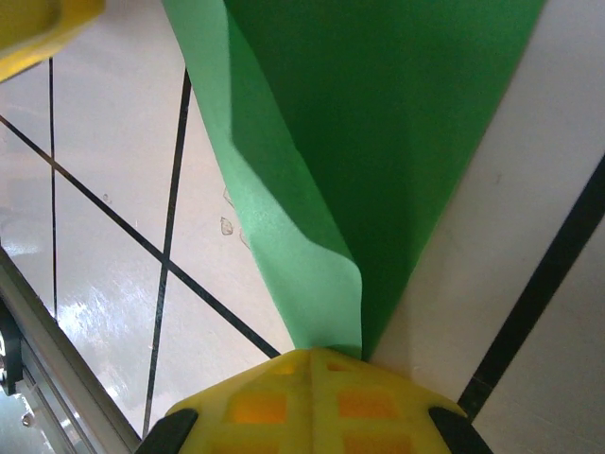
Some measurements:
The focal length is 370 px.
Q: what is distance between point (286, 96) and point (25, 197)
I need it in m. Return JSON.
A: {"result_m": 0.208}
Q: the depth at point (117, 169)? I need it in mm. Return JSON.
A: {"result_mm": 142}
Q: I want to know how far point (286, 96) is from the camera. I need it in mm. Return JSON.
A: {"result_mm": 82}
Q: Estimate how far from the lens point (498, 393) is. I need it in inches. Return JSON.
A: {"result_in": 2.7}
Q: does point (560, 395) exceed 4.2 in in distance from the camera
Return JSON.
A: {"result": false}
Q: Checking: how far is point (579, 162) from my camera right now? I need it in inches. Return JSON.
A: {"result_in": 2.1}
